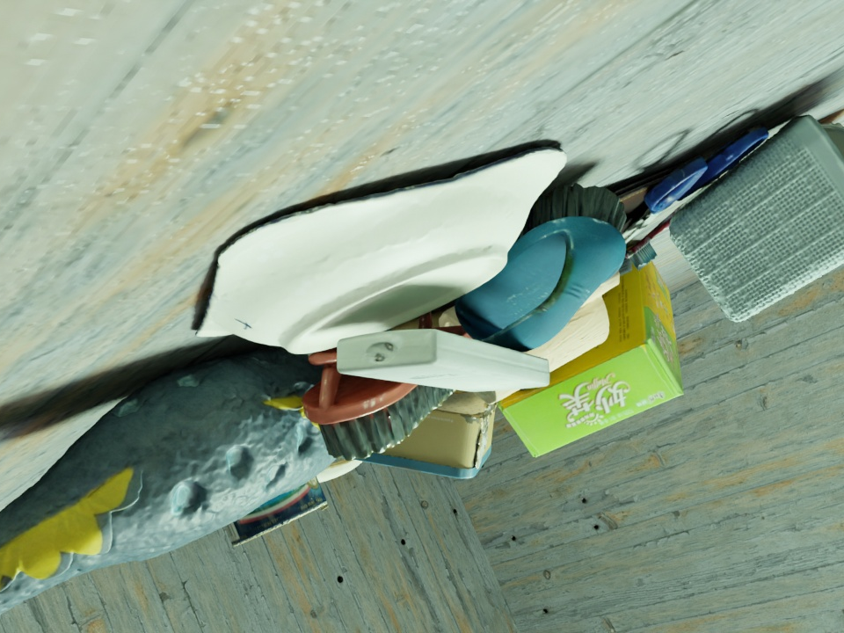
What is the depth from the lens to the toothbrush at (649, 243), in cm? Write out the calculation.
Edge pixels: (705, 187), (623, 272)
Real span across the view ≈ 8.9 cm
Span in pixels = √((705 − 623)² + (272 − 187)²) = 118 px
Focal length ≈ 810 px
Depth = focal length × real span / span in pixels = 810 × 8.9 / 118 = 61.1 cm
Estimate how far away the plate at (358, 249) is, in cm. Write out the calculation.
Edge pixels: (214, 272), (566, 162)
Real span across the view ≈ 17.4 cm
Span in pixels = √((566 − 214)² + (272 − 162)²) = 369 px
Depth = focal length × real span / span in pixels = 810 × 17.4 / 369 = 38.2 cm
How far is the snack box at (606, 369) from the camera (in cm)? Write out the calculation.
Edge pixels: (499, 407), (675, 331)
Real span across the view ≈ 19.1 cm
Span in pixels = √((675 − 499)² + (407 − 331)²) = 192 px
Depth = focal length × real span / span in pixels = 810 × 19.1 / 192 = 80.6 cm
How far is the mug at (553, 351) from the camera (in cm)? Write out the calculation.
Edge pixels: (437, 319), (619, 281)
Real span across the view ≈ 13.8 cm
Span in pixels = √((619 − 437)² + (319 − 281)²) = 186 px
Depth = focal length × real span / span in pixels = 810 × 13.8 / 186 = 60.1 cm
